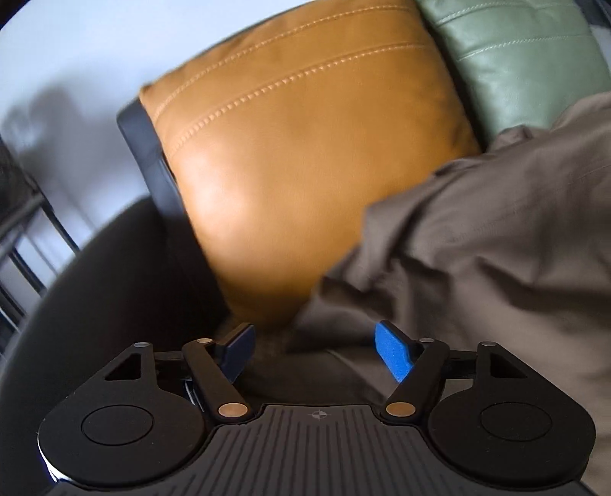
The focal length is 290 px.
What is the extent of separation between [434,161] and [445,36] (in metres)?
0.217

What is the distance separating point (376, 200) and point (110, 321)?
1.222 feet

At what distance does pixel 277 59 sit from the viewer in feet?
0.937

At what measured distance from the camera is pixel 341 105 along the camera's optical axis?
0.938 feet

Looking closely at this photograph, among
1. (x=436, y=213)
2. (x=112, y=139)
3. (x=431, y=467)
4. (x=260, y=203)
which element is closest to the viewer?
(x=431, y=467)

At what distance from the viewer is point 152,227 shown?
45.1 cm

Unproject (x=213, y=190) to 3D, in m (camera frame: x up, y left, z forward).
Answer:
(0.093, 0.130, 0.350)

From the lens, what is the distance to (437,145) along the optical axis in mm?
292

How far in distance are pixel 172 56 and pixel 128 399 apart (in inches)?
24.98

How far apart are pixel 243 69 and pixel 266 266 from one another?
0.877ft

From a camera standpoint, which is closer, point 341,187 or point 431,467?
point 431,467

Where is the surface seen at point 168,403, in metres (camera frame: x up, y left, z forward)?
(-0.036, 0.036, 0.059)

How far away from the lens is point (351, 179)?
0.310 m

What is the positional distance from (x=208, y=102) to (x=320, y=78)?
152mm

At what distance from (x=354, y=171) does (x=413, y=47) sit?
19.2 centimetres

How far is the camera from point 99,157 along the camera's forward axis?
0.518m

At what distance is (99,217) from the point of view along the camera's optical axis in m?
0.605

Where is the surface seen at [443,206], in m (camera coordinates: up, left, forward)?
(0.052, -0.125, 0.248)

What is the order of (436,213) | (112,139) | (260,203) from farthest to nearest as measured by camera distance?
(112,139) → (260,203) → (436,213)

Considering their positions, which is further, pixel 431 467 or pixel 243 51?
pixel 243 51

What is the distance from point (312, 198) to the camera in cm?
32.7

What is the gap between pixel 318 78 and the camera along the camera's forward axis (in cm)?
28.1

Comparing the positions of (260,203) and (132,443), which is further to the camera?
(260,203)
